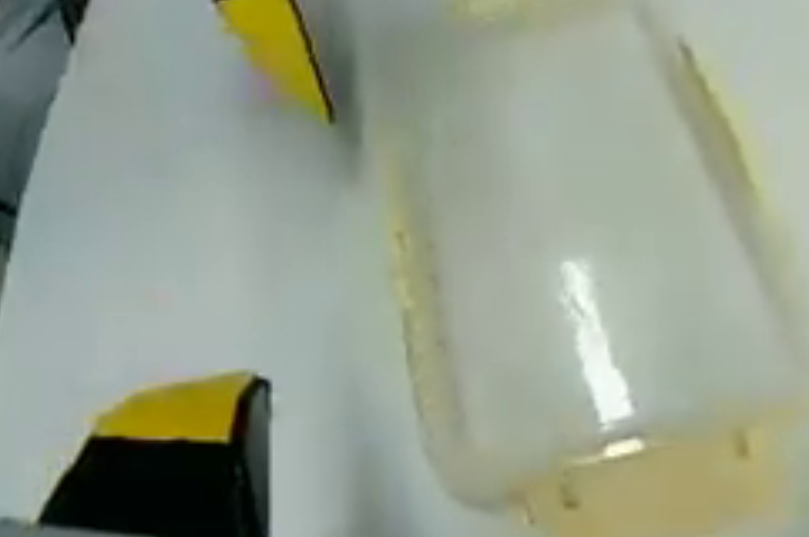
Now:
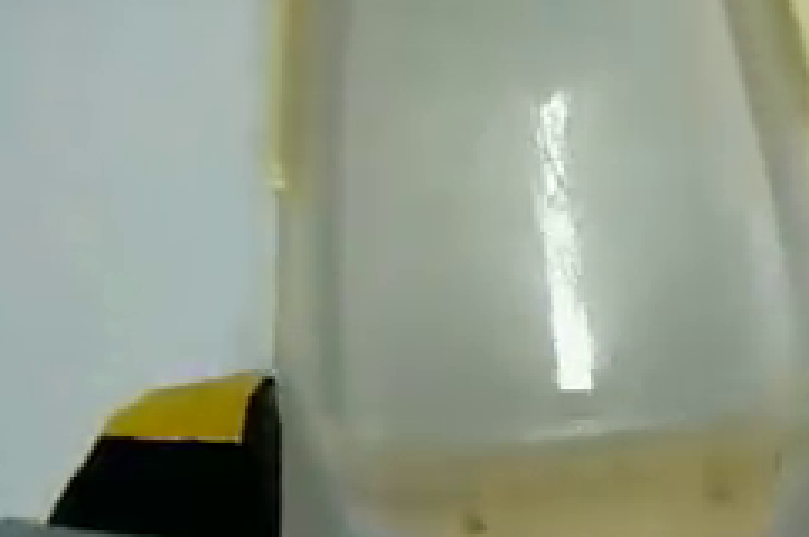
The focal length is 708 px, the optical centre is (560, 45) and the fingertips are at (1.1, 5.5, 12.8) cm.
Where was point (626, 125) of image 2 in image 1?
[635, 255]
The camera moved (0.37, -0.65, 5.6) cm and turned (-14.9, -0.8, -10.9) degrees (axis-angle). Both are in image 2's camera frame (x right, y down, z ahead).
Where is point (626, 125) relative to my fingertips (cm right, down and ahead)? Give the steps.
Match in image 1: (635, 255)
Lens distortion: too large to triangulate
Depth ~ 14.7 cm
Right of the camera = (x - centre x) * depth / focal length = (626 - 560) * 14.7 / 708 = 1.4 cm
Down from the camera = (y - centre y) * depth / focal length = (125 - 45) * 14.7 / 708 = 1.7 cm
From the fingertips = (right, down, depth) - fingertips = (1.4, 1.7, 14.7) - (1.1, 5.5, 12.8) = (0.3, -3.8, 1.9) cm
Would the fingertips close on that exact spot? no
